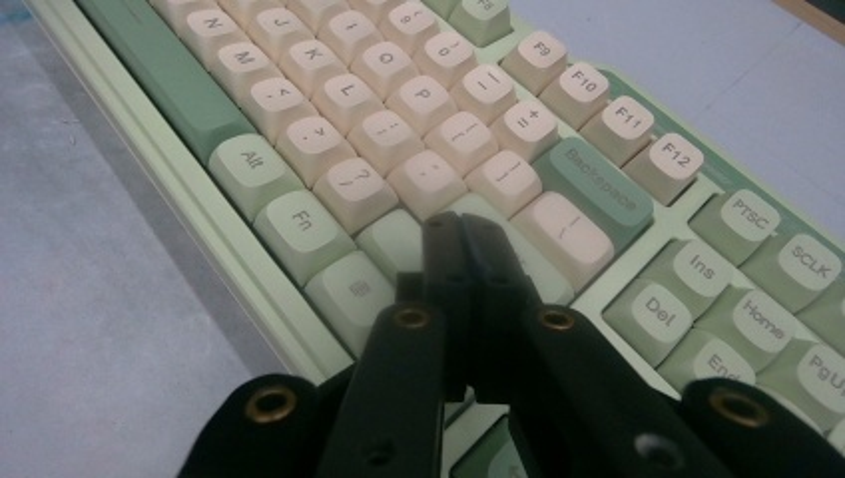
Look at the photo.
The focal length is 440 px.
1. Would the Backspace key at (x=596, y=180) be on the right or left hand side of a person facing the camera head-on?
left
2. Would turning the camera to the right make the Backspace key at (x=596, y=180) drift toward the edge of the frame?
no
